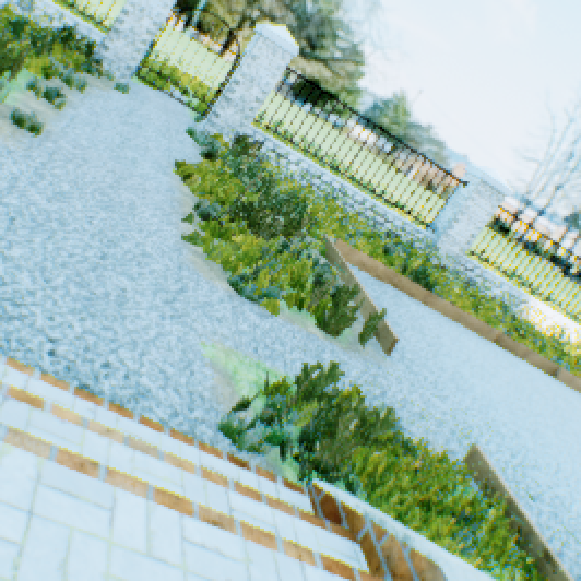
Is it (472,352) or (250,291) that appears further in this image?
(472,352)

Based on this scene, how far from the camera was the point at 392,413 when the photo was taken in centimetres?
461

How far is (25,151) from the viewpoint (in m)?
6.08

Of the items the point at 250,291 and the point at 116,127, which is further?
the point at 116,127

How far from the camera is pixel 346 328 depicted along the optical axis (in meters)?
7.30

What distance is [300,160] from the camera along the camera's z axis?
1397cm

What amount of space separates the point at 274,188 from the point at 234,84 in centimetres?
431

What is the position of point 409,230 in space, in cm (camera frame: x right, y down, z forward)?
(256, -137, 1507)

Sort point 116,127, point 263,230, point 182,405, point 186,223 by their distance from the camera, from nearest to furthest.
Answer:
point 182,405 → point 186,223 → point 263,230 → point 116,127

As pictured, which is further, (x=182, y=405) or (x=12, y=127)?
(x=12, y=127)

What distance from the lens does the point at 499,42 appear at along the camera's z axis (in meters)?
65.2

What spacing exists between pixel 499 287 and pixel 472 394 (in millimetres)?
9106

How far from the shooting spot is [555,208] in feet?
225

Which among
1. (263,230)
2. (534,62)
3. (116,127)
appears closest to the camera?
(263,230)

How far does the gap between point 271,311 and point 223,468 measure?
122 inches

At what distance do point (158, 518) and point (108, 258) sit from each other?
126 inches

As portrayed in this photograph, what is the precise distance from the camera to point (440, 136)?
68938mm

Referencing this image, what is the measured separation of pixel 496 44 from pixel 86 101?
210 ft

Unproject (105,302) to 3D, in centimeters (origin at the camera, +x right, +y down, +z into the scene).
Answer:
(-117, 5, 446)

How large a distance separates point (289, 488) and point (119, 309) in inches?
65.7

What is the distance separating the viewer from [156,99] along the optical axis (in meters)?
13.4

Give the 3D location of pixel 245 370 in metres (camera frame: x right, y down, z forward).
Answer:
(-0.32, 0.53, 5.00)

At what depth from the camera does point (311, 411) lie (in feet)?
15.6
